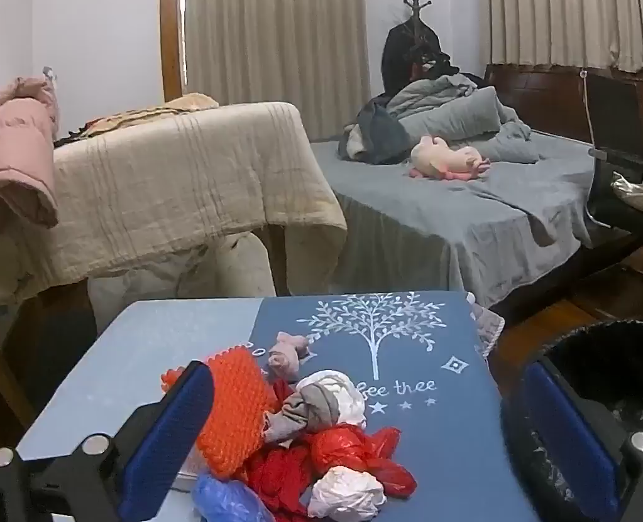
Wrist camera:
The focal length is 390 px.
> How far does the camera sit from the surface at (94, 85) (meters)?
2.080
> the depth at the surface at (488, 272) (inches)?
40.7
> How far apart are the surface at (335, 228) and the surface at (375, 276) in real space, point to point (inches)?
19.7
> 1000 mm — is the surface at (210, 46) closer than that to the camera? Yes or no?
No
